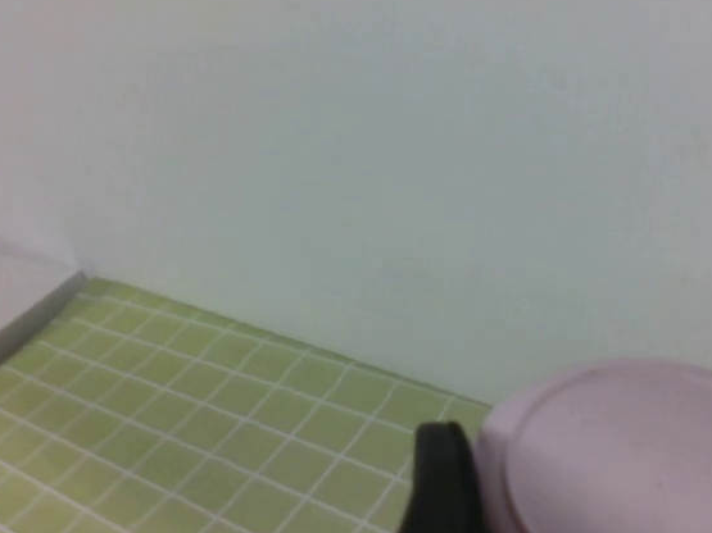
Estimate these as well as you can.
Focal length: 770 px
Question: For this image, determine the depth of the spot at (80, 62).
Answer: 618 mm

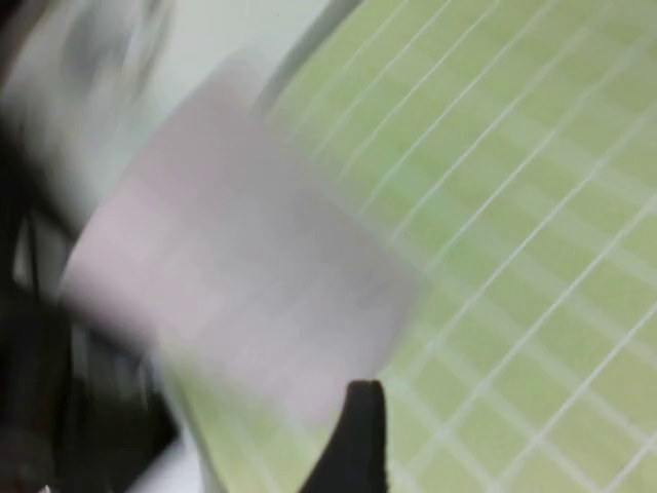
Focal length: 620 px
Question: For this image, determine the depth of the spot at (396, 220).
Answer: 544 mm

